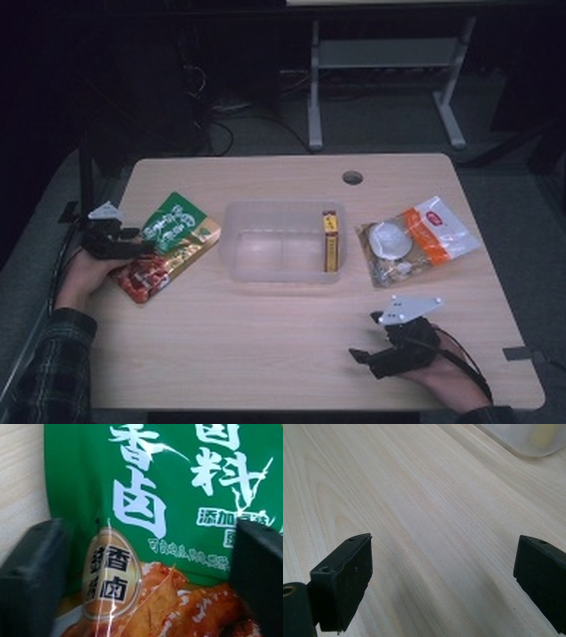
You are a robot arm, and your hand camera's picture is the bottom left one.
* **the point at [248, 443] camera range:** 12.2 centimeters
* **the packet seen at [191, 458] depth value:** 11.3 centimeters
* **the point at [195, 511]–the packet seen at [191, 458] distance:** 2.1 centimeters
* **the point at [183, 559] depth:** 9.7 centimeters
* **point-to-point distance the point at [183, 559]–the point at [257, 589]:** 2.2 centimeters
